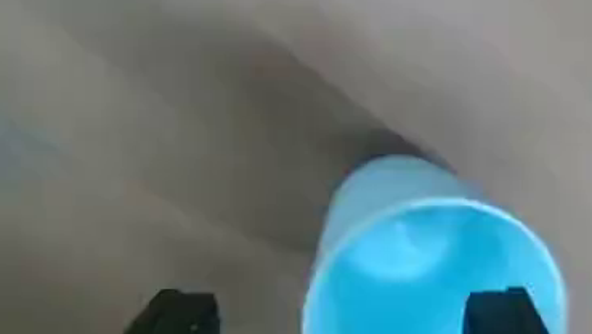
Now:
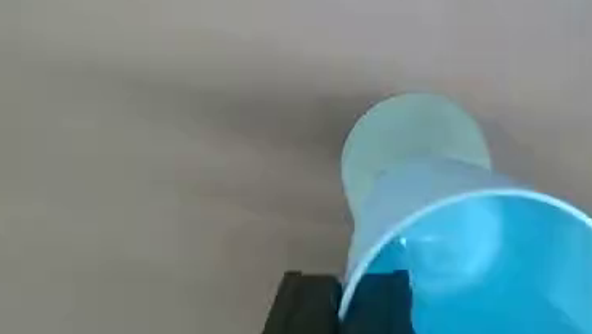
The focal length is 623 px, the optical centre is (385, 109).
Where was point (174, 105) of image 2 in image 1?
out of view
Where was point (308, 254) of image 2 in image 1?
out of view
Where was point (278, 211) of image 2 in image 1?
out of view
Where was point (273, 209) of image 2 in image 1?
out of view
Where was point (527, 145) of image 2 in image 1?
out of view
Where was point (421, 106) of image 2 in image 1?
out of view
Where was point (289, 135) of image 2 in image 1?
out of view
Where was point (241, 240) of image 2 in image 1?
out of view
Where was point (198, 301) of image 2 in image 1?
out of view
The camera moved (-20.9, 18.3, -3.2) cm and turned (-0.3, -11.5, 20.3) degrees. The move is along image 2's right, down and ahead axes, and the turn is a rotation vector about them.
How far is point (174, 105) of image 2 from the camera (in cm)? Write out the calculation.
Match in image 1: out of view, so can't triangulate
Depth ≈ 31.7 cm
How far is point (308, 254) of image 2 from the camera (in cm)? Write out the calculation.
Match in image 1: out of view, so can't triangulate
Depth ≈ 33.1 cm
